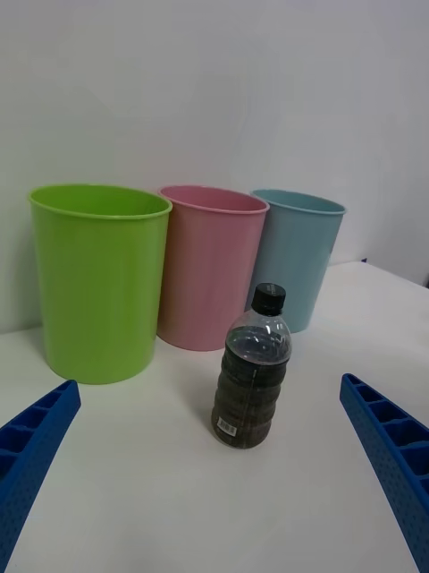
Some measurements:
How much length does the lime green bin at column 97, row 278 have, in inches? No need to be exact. Around 11 in
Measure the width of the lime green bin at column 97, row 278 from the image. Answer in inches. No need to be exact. Around 6 in
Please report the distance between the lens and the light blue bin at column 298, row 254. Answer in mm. Around 562 mm
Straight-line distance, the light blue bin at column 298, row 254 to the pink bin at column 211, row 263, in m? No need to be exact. Around 0.16 m
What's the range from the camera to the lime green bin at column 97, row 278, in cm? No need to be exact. Around 38 cm
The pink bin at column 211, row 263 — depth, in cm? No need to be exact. Around 48 cm
